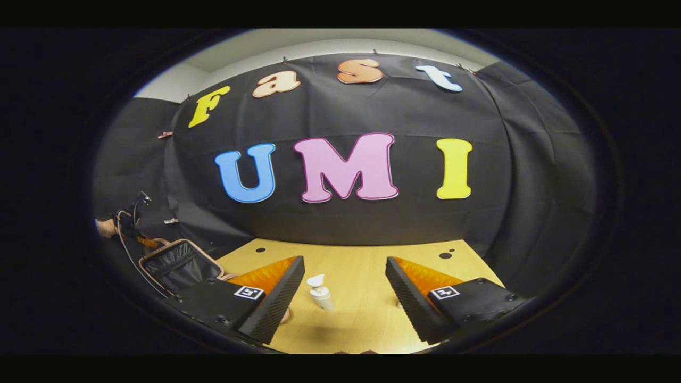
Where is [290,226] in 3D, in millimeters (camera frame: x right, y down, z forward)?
(-236, 117, 730)

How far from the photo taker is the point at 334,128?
54.4cm

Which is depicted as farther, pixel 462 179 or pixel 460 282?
pixel 462 179

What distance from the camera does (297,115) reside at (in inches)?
21.09

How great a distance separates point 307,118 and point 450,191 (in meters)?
0.680

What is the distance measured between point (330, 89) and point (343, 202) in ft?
1.796

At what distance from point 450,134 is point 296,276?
2.388 ft

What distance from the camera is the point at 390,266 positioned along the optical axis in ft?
0.422

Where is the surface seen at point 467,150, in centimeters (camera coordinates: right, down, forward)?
(55.1, -26.3, 47.6)

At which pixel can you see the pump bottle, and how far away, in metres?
[320,291], 0.322 metres

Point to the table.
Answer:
[351, 324]

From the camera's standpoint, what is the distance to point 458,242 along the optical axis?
636mm

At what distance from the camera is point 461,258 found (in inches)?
20.33

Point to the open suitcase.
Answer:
[178, 265]

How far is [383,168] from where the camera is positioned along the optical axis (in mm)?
575

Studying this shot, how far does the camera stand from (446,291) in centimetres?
6.5

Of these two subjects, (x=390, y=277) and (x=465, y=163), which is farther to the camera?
(x=465, y=163)

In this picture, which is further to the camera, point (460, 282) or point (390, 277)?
point (390, 277)

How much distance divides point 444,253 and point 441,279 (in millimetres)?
667

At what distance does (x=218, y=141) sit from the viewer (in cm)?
48.2
